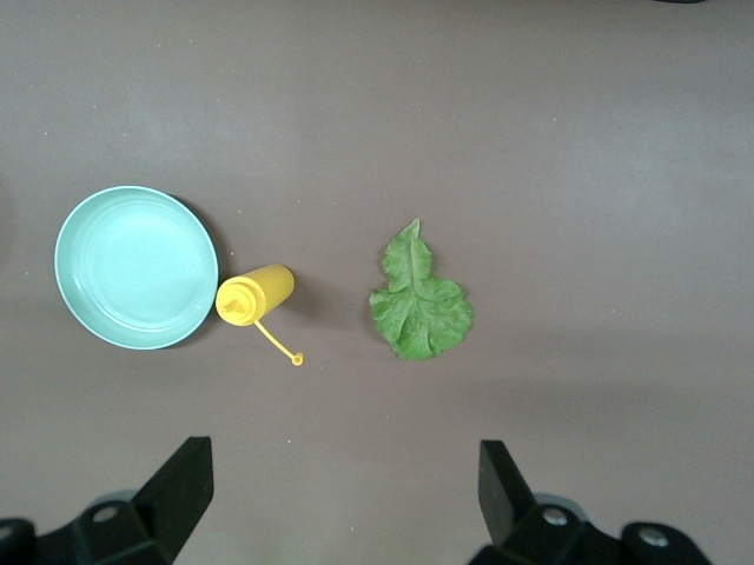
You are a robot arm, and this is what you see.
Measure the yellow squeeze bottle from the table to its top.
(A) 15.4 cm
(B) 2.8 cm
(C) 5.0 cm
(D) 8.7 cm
(A) 15.4 cm
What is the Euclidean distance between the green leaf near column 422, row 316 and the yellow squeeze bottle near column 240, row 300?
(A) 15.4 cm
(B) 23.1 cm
(B) 23.1 cm
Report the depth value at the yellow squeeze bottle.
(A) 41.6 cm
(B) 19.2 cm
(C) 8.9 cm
(A) 41.6 cm
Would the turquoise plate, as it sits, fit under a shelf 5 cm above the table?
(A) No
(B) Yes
(B) Yes
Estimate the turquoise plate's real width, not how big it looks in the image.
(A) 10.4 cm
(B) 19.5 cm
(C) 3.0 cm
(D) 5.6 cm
(B) 19.5 cm
